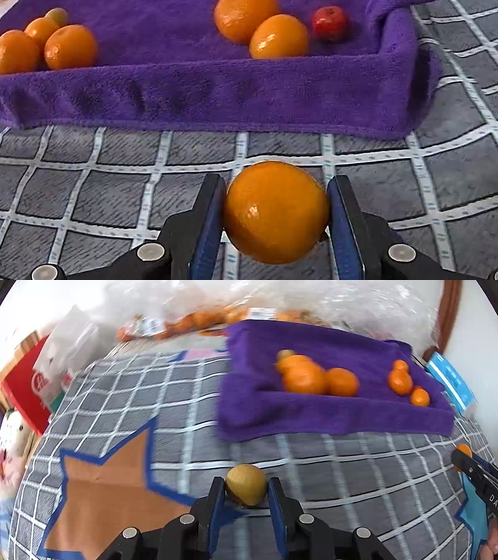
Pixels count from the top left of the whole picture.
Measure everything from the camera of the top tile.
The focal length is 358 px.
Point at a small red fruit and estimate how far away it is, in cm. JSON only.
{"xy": [329, 22], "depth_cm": 21.8}
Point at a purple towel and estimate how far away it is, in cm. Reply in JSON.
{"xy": [183, 94], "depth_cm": 17.2}
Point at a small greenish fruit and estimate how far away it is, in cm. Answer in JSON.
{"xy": [56, 15], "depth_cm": 26.5}
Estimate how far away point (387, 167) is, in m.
0.156
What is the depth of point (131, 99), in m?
0.177
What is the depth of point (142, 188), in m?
0.160
